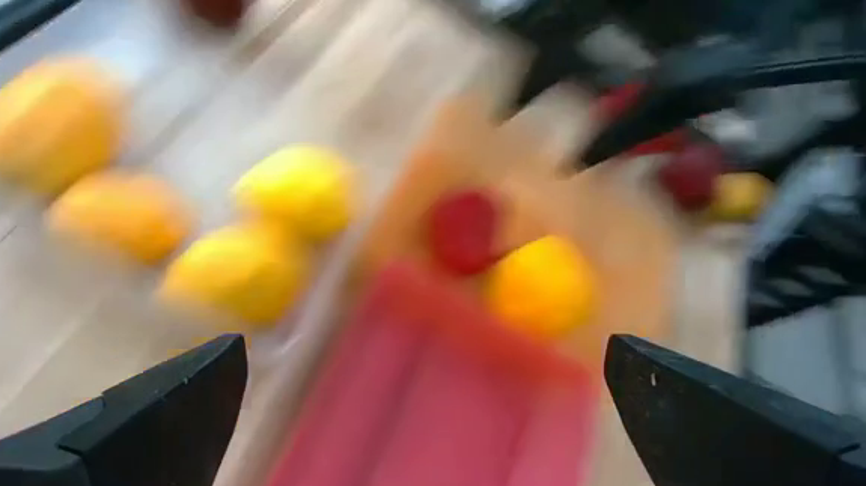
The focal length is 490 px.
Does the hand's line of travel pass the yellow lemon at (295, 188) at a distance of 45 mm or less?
no
